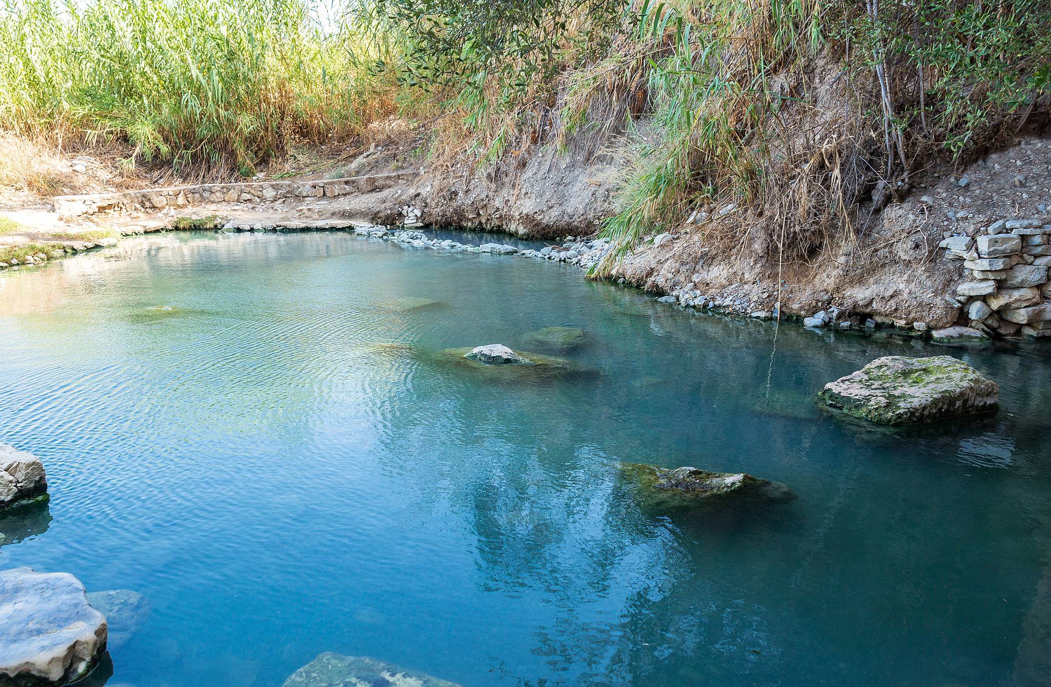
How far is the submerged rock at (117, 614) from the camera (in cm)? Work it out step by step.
Edge pixels: (90, 605), (150, 605)
Real span ~ 19.0 cm
Span in pixels = 150 - 90 = 60 px
Focal length ~ 720 px
Distance = focal length * real span / span in pixels = 720 * 19.0 / 60 = 228.0 cm
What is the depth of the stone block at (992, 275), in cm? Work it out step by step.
Edge pixels: (970, 272), (1009, 272)
Real span ~ 24.7 cm
Span in pixels = 1009 - 970 = 39 px
Distance = focal length * real span / span in pixels = 720 * 24.7 / 39 = 456.0 cm
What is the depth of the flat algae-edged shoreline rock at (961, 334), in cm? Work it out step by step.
Edge pixels: (931, 338), (991, 339)
Real span ~ 39.9 cm
Span in pixels = sqrt((991 - 931)**2 + (339 - 338)**2) = 60 px
Distance = focal length * real span / span in pixels = 720 * 39.9 / 60 = 478.8 cm
